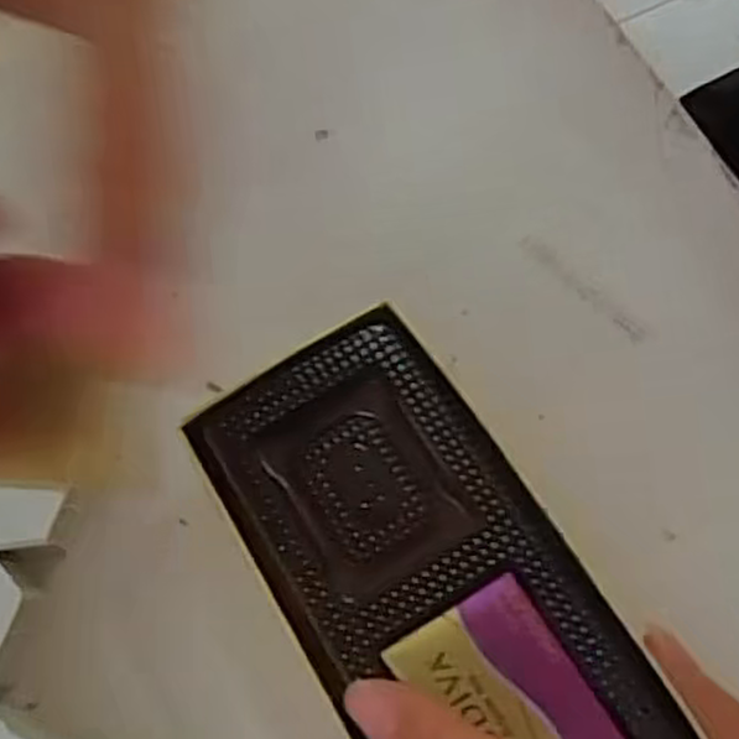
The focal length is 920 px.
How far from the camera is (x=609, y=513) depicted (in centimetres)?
22.4

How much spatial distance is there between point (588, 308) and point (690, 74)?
1.06 meters

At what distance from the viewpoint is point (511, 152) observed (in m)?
0.26

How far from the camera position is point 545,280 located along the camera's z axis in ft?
0.80

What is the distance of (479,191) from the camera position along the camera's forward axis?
0.26m

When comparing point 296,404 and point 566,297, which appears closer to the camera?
point 296,404

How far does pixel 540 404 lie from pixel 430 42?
11.6 centimetres

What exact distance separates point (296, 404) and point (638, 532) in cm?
8.7

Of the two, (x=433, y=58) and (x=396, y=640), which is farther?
(x=433, y=58)

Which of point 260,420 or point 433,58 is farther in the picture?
point 433,58

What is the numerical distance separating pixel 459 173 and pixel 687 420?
0.292 ft

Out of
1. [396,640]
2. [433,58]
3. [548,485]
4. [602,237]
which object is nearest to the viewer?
[396,640]

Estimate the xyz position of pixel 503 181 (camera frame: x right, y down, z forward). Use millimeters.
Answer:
(36, -52, 257)

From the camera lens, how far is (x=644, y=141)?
0.855 feet

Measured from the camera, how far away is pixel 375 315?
20.5cm

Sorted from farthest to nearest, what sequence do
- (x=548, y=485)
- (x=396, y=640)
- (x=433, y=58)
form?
(x=433, y=58) → (x=548, y=485) → (x=396, y=640)

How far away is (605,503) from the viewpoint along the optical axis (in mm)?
225

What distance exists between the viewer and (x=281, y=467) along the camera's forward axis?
0.651ft

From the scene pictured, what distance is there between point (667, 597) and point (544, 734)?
54mm

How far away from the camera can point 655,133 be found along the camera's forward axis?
26.2 centimetres

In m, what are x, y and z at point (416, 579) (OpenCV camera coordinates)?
(0.009, 0.043, 0.190)

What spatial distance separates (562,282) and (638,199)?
3.4 cm

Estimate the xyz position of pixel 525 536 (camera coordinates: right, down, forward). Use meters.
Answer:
(0.031, 0.034, 0.191)
